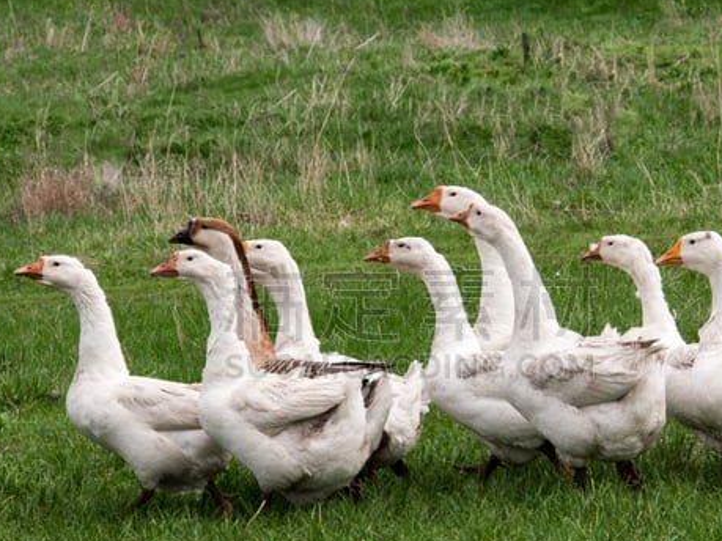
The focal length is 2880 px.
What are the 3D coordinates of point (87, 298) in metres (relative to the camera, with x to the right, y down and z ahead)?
(-1.62, 0.16, 17.08)

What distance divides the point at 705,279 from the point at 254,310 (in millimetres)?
10803

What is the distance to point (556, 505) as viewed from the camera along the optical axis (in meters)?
15.9

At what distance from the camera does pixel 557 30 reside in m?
60.0

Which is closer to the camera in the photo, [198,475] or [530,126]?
[198,475]

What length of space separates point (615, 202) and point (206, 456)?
1910 cm

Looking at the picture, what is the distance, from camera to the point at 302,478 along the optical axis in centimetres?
1621

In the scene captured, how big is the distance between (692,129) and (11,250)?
37.5 feet

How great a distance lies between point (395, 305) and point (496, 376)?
9.47 m

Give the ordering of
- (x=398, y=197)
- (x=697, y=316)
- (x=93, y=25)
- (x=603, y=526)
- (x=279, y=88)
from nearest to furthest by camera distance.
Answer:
(x=603, y=526) < (x=697, y=316) < (x=398, y=197) < (x=279, y=88) < (x=93, y=25)

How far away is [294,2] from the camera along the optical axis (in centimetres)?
7356

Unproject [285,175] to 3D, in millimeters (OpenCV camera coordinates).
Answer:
(-1010, -1273, 38648)

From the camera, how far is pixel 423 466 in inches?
745

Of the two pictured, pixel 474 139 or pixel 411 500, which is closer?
pixel 411 500

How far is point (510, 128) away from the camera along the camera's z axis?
41.0 meters

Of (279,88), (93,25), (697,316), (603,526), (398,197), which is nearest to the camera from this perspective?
(603,526)

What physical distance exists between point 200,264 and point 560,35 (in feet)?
126

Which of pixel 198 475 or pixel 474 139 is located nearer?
pixel 198 475

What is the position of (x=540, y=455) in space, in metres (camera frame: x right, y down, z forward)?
(1.15, 1.19, 18.50)

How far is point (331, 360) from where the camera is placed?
698 inches

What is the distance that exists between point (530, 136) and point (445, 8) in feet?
96.4

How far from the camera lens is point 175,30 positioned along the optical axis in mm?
65258

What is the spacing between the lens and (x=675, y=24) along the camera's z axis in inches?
2358
